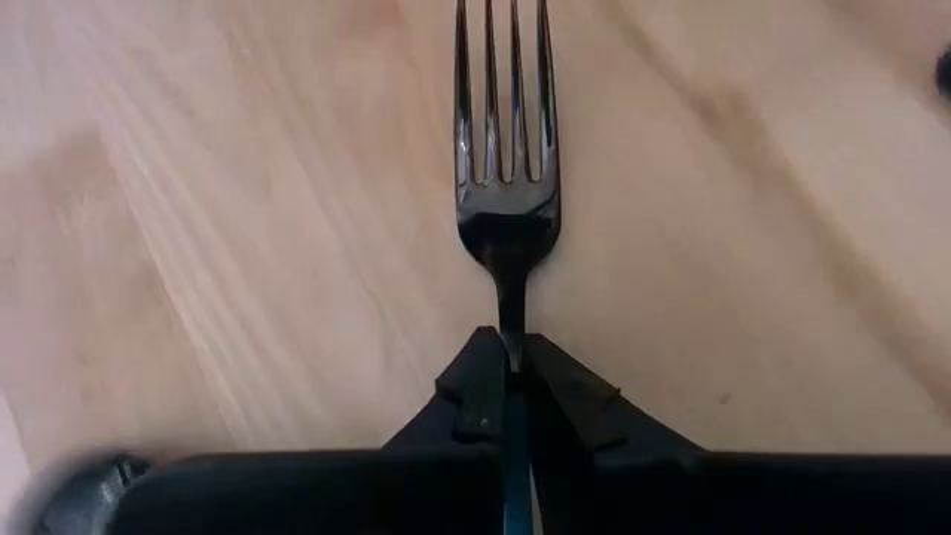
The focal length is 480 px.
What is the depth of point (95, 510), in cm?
10.0
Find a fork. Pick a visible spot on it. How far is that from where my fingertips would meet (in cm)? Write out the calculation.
Where the fingertips would meet: at (524, 356), depth ≈ 11.0 cm
Fork: at (507, 202), depth ≈ 11.6 cm
Ahead = object depth − fingertip depth = 11.6 − 11.0 = 0.6 cm
Right of the fingertips ≈ -0.3 cm
Down from the fingertips ≈ -3.6 cm
Straight-line distance = √(ahead² + right² + down²) = √(0.6² + (-0.3)² + (-3.6)²) = 3.7 cm
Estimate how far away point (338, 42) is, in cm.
13.9
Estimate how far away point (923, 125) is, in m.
0.115
